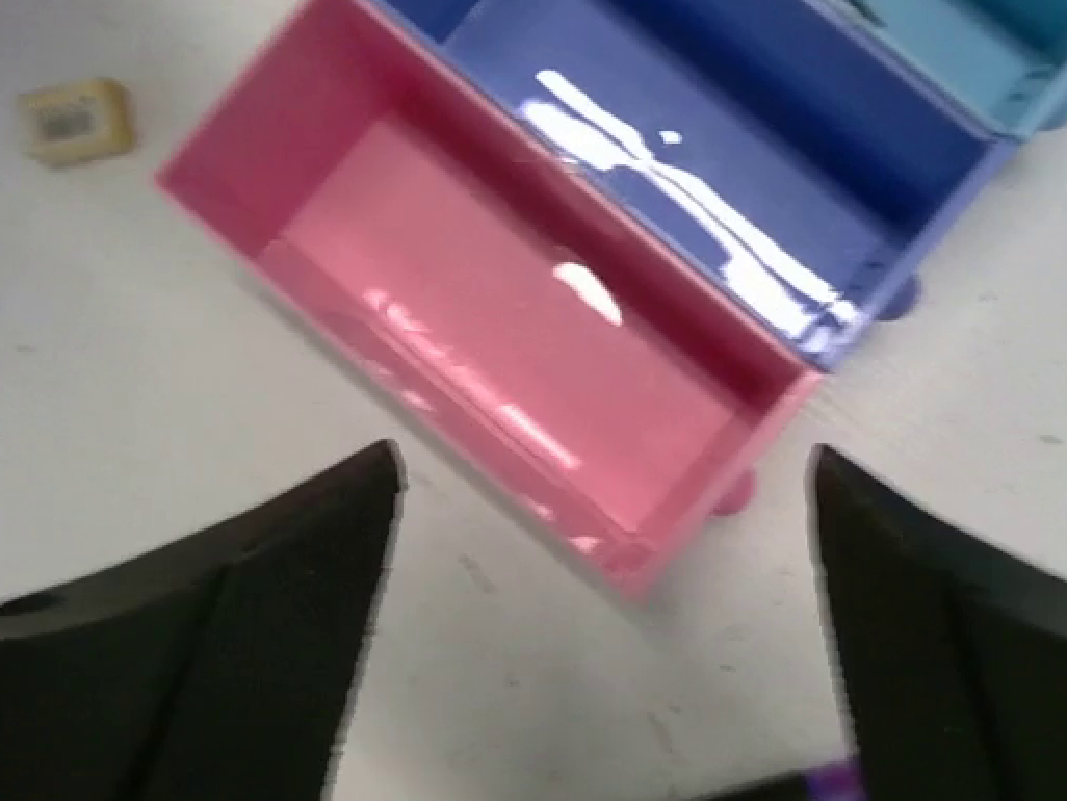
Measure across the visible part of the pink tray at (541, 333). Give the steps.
True size ≈ 16.6 cm
Edges: (239, 79), (728, 490)
Size in pixels = sqrt((728 - 239)^2 + (490 - 79)^2) = 639 px
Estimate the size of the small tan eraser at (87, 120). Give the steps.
True size ≈ 3.3 cm
Edges: (28, 133), (127, 112)
Size in pixels = sqrt((127 - 28)^2 + (133 - 112)^2) = 101 px
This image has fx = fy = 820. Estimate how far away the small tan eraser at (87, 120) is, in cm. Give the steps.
Depth = focal length * true size / size in pixels = 820 * 3.3 / 101 = 26.8 cm
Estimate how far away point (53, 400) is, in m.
0.281
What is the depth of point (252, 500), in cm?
27.7
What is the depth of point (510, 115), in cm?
20.6
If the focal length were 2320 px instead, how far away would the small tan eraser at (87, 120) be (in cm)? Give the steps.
Depth = focal length * true size / size in pixels = 2320 * 3.3 / 101 = 75.8 cm
